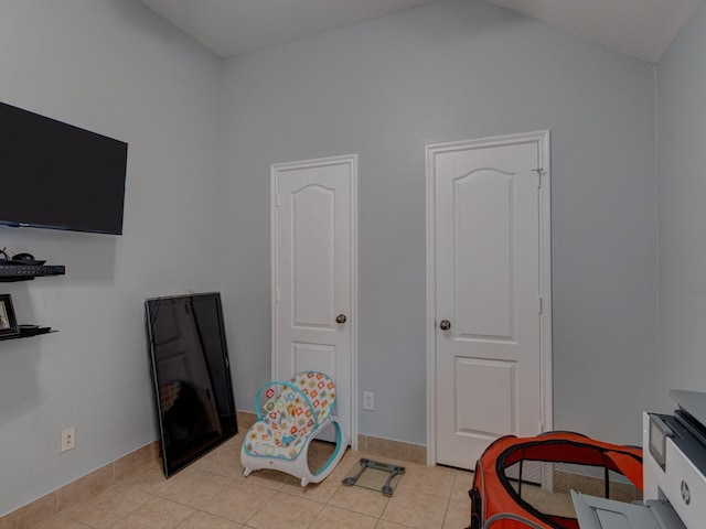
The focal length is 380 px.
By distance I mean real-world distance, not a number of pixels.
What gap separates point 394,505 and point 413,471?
38 cm

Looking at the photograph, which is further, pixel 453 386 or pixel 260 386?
pixel 260 386

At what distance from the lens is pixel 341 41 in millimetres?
2746

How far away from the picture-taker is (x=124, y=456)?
2359 millimetres

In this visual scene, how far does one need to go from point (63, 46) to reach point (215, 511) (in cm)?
263

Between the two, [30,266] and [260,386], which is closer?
[30,266]

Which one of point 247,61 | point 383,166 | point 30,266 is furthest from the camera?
point 247,61

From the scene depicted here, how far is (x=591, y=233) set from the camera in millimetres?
2127

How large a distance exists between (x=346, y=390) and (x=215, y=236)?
1.61 metres

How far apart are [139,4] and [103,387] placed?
2429 mm

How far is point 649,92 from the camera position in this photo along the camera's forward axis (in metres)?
2.02

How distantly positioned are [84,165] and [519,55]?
2524 mm

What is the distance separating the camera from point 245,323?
10.0 ft

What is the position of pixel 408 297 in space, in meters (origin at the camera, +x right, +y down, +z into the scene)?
(0.37, 0.22, 2.54)

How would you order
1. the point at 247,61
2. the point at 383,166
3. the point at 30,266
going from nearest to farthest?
1. the point at 30,266
2. the point at 383,166
3. the point at 247,61

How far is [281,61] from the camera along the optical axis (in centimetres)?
294

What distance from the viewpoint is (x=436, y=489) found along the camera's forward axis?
2213 millimetres

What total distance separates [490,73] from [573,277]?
1.33m

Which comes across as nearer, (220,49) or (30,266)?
(30,266)

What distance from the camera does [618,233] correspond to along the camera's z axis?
208 centimetres

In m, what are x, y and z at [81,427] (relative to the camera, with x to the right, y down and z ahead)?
(-1.52, 0.91, 2.12)

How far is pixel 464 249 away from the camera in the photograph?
2.39 metres

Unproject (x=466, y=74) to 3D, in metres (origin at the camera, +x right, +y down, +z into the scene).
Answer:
(0.72, -1.21, 2.40)
